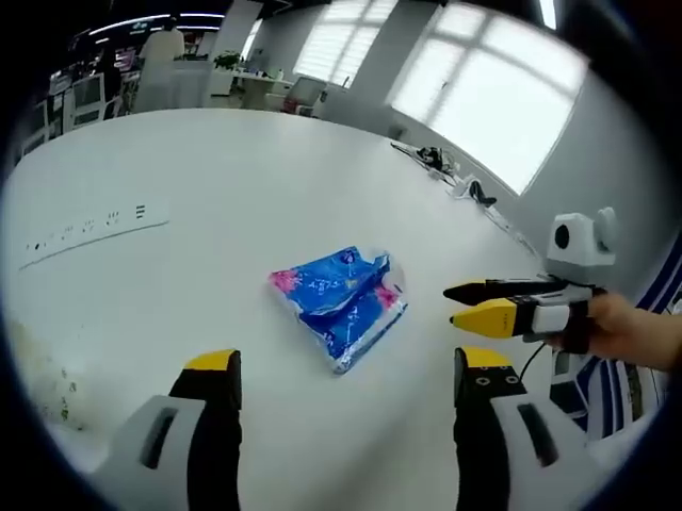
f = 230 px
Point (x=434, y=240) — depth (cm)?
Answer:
43.1 centimetres
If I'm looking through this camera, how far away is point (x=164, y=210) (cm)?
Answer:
20.5 centimetres
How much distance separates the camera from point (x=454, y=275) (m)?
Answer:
0.370 metres
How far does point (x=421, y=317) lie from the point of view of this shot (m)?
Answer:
0.261 metres
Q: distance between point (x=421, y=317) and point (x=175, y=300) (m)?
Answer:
0.268 metres
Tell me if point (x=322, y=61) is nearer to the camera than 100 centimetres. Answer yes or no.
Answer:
no
